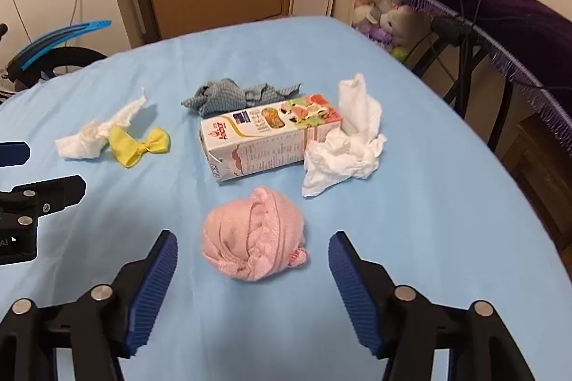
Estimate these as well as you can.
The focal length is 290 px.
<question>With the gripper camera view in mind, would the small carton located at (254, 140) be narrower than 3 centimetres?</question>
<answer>nope</answer>
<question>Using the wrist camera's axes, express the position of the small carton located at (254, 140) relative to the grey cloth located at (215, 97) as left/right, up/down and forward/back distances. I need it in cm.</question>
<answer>right: 4.1 centimetres / down: 5.0 centimetres / back: 6.1 centimetres</answer>
